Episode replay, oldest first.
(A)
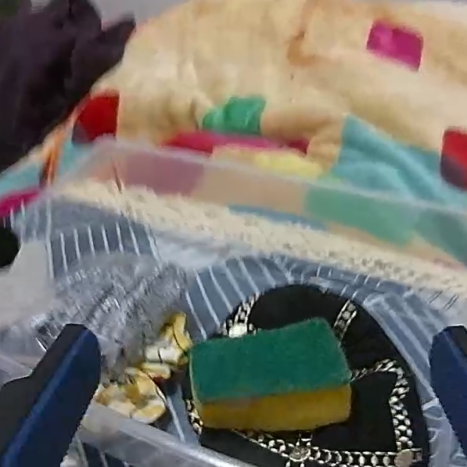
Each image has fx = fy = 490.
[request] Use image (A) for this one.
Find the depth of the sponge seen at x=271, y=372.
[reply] 186 millimetres
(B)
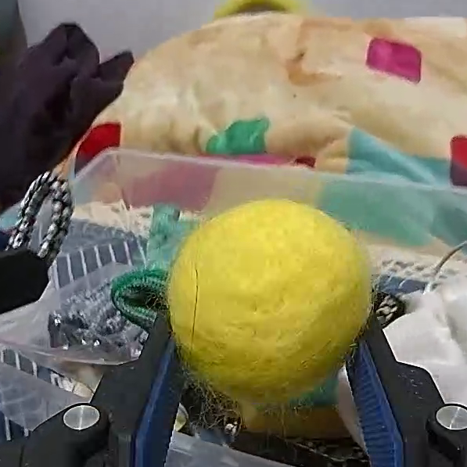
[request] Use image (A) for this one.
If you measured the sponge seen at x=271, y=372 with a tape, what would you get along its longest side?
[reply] 63 millimetres
